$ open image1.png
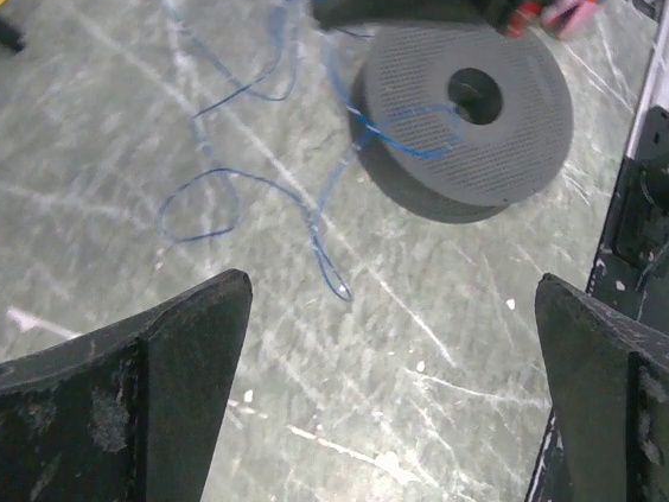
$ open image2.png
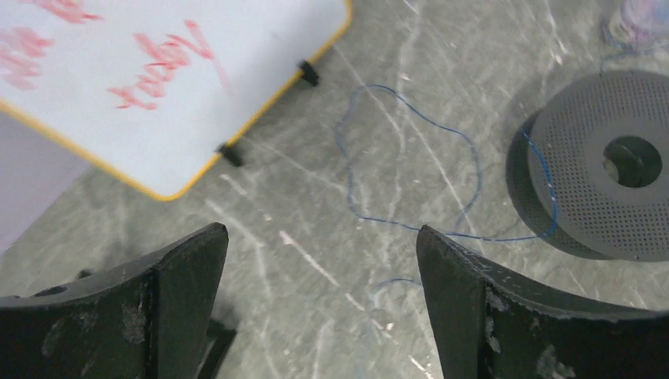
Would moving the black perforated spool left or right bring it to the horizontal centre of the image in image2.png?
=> left
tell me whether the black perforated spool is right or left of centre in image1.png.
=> right
